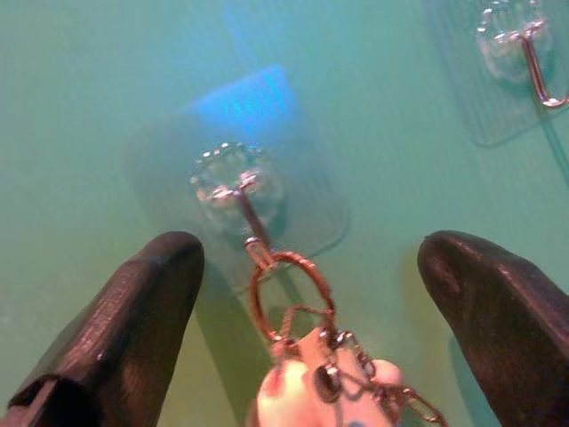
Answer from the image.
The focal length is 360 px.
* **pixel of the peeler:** No peeler in this image
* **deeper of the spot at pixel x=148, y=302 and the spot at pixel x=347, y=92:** The spot at pixel x=347, y=92
